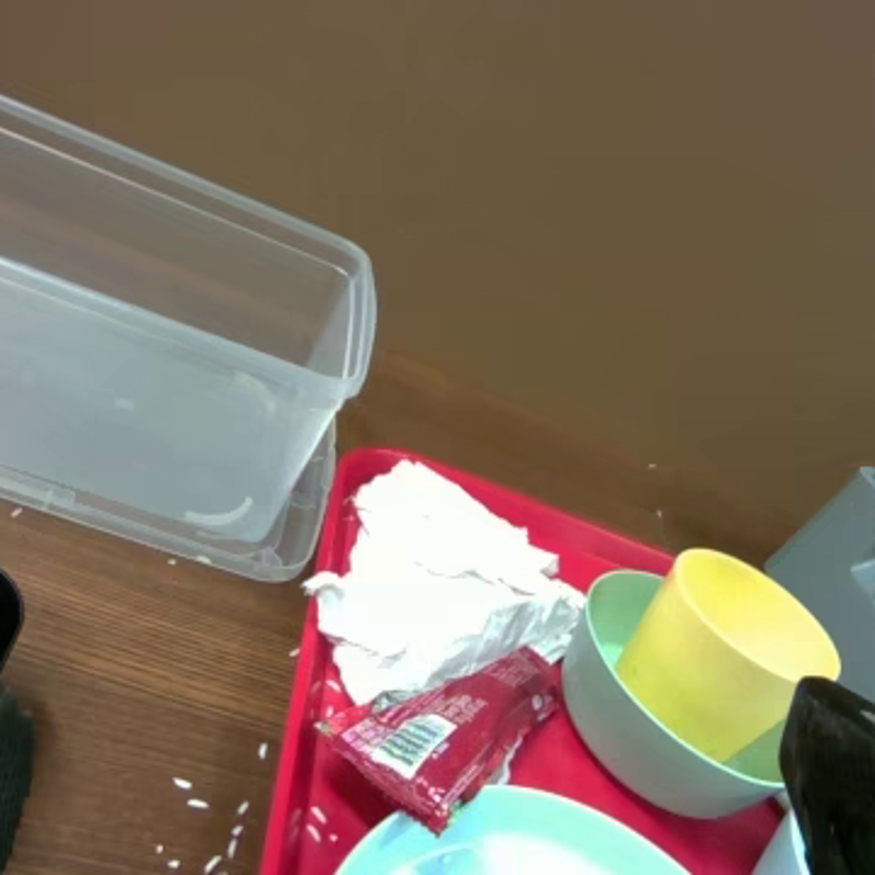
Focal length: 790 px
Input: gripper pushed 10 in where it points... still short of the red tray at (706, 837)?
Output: nope
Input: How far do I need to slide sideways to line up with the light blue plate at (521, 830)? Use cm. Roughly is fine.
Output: 4 to the right
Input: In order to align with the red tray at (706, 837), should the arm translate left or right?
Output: right
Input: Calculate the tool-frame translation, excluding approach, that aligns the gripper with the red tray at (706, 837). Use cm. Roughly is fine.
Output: 13 to the right; 23 down
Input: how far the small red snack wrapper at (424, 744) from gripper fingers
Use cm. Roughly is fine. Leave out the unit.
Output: 20
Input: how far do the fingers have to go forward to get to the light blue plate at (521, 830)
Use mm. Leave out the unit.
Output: 124
